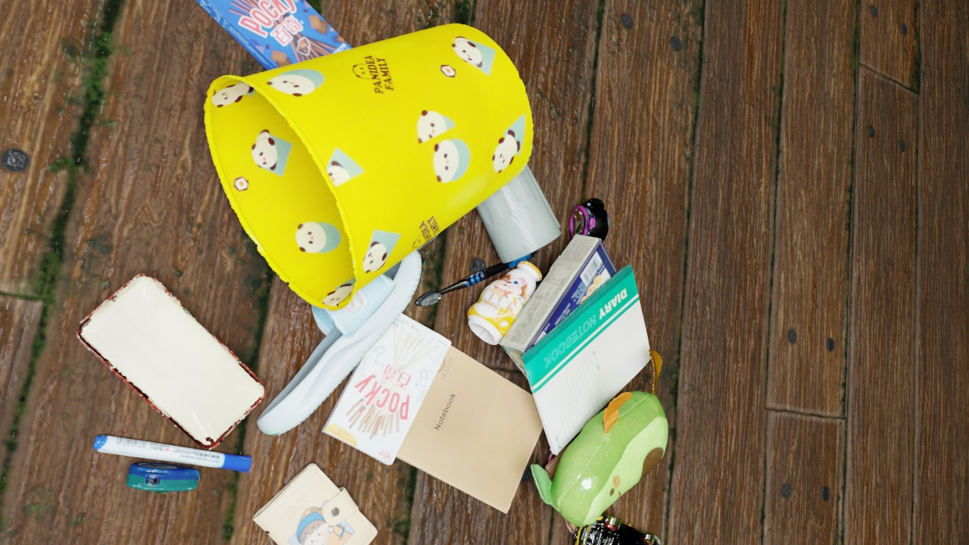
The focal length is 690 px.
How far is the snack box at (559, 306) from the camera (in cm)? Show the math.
Edge pixels: (602, 244), (514, 364)
Real size ≈ 18.9 cm
Size in the image = √((602 − 514)² + (364 − 244)²) = 149 px
Distance = focal length × real size ÷ size in the image = 690 × 18.9 ÷ 149 = 87.5 cm
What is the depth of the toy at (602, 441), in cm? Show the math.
Edge pixels: (536, 486), (661, 366)
Real size ≈ 21.1 cm
Size in the image = √((661 − 536)² + (486 − 366)²) = 173 px
Distance = focal length × real size ÷ size in the image = 690 × 21.1 ÷ 173 = 84.2 cm
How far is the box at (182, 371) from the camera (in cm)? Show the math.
Edge pixels: (107, 298), (237, 425)
Real size ≈ 17.5 cm
Size in the image = √((237 − 107)² + (425 − 298)²) = 182 px
Distance = focal length × real size ÷ size in the image = 690 × 17.5 ÷ 182 = 66.3 cm
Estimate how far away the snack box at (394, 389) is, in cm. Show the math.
Edge pixels: (421, 323), (357, 449)
Real size ≈ 16.0 cm
Size in the image = √((421 − 357)² + (449 − 323)²) = 141 px
Distance = focal length × real size ÷ size in the image = 690 × 16.0 ÷ 141 = 78.3 cm
